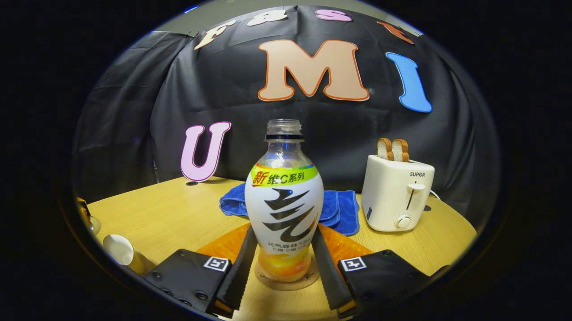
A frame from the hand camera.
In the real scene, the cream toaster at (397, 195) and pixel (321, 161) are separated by 28.5 cm, point to point.
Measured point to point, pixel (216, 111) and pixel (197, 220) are 48.6 cm apart.
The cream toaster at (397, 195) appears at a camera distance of 18.8 cm.
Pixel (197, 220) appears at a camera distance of 26.5 cm.
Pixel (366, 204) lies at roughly 29.1 cm from the camera.
